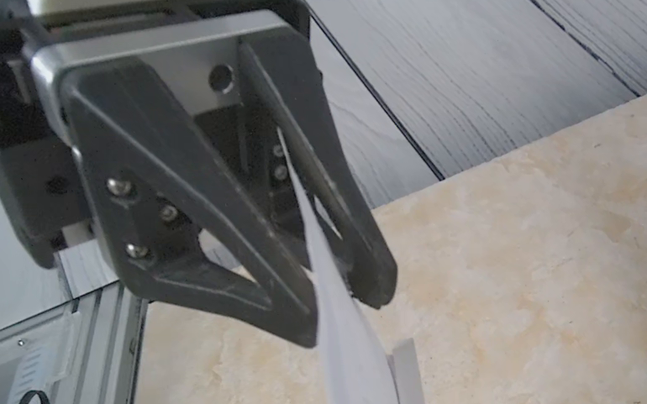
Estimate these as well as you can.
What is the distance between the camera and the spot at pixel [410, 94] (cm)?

60.2 centimetres

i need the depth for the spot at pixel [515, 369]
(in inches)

15.9 inches

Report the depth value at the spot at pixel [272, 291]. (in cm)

15.3 centimetres

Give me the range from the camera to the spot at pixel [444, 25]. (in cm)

57.0 centimetres

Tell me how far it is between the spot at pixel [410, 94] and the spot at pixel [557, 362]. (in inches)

12.1 inches

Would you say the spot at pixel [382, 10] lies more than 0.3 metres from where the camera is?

yes

